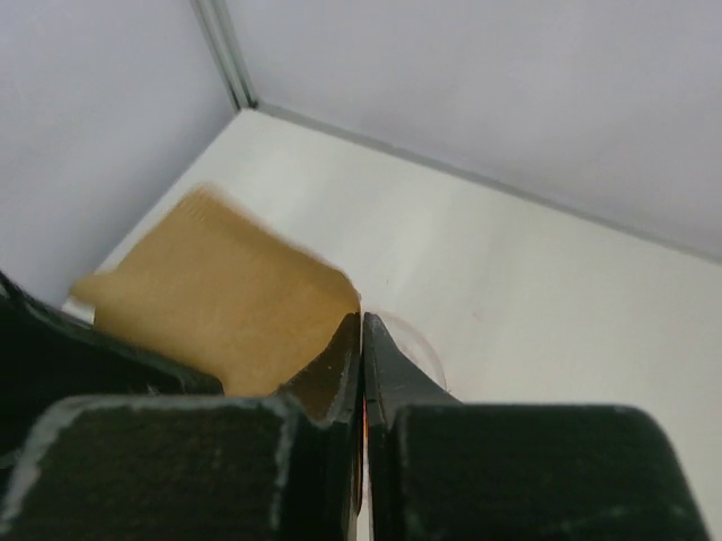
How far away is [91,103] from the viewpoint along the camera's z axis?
51.2cm

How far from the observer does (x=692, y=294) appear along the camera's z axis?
473mm

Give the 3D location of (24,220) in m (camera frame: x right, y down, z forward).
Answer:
(-0.389, -0.061, 0.497)

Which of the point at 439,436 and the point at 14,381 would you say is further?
the point at 14,381

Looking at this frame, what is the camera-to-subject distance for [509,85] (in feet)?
1.535

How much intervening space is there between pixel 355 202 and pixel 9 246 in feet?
1.323

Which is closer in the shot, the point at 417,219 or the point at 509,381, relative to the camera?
the point at 509,381

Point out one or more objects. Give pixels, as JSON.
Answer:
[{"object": "filter", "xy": [214, 283]}]

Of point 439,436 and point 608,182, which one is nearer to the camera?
point 439,436

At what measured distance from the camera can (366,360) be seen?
3.99 inches

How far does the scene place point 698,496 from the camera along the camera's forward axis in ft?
1.245

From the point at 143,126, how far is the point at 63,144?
10.8 centimetres

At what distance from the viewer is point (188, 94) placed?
62.7 centimetres

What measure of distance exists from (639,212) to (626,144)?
98mm

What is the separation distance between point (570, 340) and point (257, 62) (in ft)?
1.845

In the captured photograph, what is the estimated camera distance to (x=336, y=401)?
7.7cm

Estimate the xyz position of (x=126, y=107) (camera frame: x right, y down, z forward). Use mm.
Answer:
(-303, -210, 553)

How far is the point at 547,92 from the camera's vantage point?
0.454m
